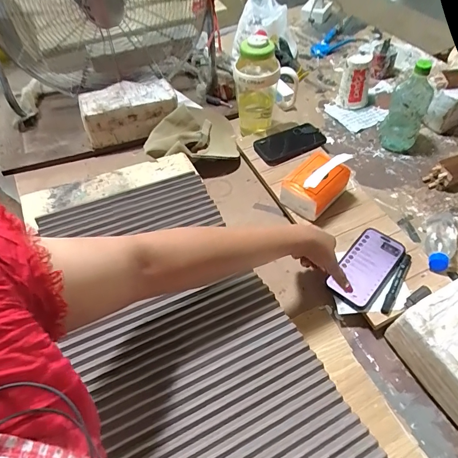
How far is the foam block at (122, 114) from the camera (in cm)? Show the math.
Opposite edges: (82, 121), (177, 97)
Real span across the line of sight ≈ 23.5 cm
Span in pixels = √((177 - 82)² + (121 - 97)²) = 98 px
Focal length ≈ 350 px
Depth = focal length × real span / span in pixels = 350 × 23.5 / 98 = 83.9 cm
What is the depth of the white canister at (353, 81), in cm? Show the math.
Opposite edges: (358, 53), (351, 109)
Real span across the line of sight ≈ 14.7 cm
Span in pixels = √((358 - 351)² + (109 - 53)²) = 56 px
Depth = focal length × real span / span in pixels = 350 × 14.7 / 56 = 91.9 cm
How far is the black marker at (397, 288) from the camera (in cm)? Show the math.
Opposite edges: (409, 254), (384, 314)
Real span across the line of sight ≈ 11.1 cm
Span in pixels = √((409 - 384)² + (314 - 254)²) = 65 px
Depth = focal length × real span / span in pixels = 350 × 11.1 / 65 = 59.8 cm
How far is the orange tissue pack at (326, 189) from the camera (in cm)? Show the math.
Opposite edges: (294, 212), (343, 163)
Real span across the line of sight ≈ 13.7 cm
Span in pixels = √((343 - 294)² + (212 - 163)²) = 69 px
Depth = focal length × real span / span in pixels = 350 × 13.7 / 69 = 69.5 cm
